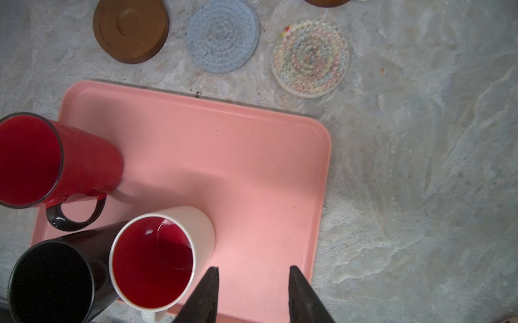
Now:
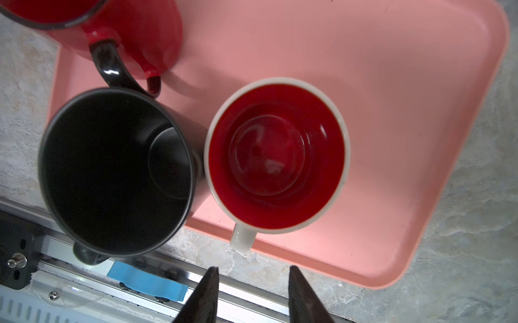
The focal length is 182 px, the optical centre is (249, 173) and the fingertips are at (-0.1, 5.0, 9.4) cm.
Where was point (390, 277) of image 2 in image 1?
out of view
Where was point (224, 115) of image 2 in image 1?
[122, 235]
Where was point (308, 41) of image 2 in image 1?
[206, 157]
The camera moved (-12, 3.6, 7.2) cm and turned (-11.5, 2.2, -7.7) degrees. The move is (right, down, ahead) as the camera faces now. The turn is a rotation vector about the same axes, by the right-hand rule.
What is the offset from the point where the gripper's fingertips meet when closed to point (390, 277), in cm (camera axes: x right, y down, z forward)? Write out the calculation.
Match in image 1: out of view, so can't triangulate
Depth ≈ 19.2 cm
Right of the camera ≈ 14.9 cm
Down from the camera ≈ 10.3 cm
From the fingertips = (right, down, depth) - fingertips = (14.9, 10.3, 19.2) - (-0.1, 5.0, 9.4) = (15.0, 5.3, 9.8) cm
Would closing now pinch that exact spot? no
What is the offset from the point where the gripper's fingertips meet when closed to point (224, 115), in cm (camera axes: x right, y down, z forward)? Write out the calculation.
Match in image 1: (122, 235)
Lens distortion: small
With the camera's turn undone = (122, 235) rotated by (11.5, -2.2, 7.7) degrees = (112, 180)
Shift in x = 112 - 224 = -112 px
Pixels from centre = 112 - 249 = -137 px
Depth = (focal length × move right - pixels from centre × move ahead) / shift = (182 × (-12) - (-137) × 7.2) / (-112) = (-2184 - (-986.4)) / (-112) = -1197.6 / (-112) = 10.7 cm
Right of the camera ≈ -1.5 cm
Down from the camera ≈ -3.2 cm
From the fingertips = (right, down, depth) - fingertips = (-1.5, -3.2, 10.7) - (-0.1, 5.0, 9.4) = (-1.4, -8.2, 1.3) cm
Would closing now pinch that exact spot? no
